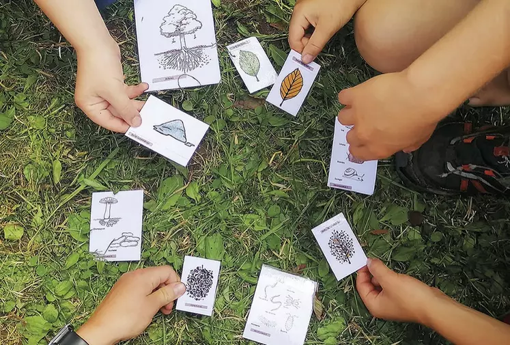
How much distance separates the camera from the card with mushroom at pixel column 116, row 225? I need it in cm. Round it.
96
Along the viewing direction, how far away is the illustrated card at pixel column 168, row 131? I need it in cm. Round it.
97
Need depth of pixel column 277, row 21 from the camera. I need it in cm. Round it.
100
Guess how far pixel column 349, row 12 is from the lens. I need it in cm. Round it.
92
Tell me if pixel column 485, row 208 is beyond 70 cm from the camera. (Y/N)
Y
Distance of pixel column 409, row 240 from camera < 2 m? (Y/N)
Y
